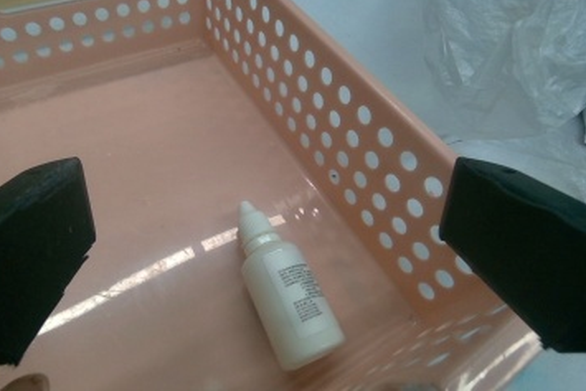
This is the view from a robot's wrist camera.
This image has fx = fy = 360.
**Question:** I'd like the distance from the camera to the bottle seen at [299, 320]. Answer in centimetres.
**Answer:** 14.9 cm.

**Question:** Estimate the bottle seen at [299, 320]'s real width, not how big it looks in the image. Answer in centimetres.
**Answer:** 3.0 cm.

